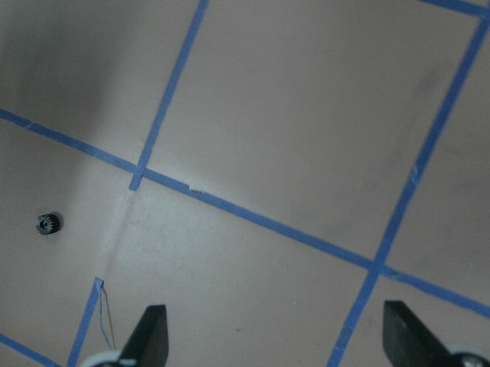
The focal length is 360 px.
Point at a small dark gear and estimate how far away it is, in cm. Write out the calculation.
Position in the image: (48, 225)
Opposite edges: (37, 224), (60, 224)
Size in pixels = 60 - 37 = 23 px
Actual size ≈ 2.4 cm
Depth = focal length · actual size / size in pixels = 360 · 2.4 / 23 = 37.6 cm
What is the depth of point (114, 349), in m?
0.375
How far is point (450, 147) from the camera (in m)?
0.309
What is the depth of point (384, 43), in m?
0.317
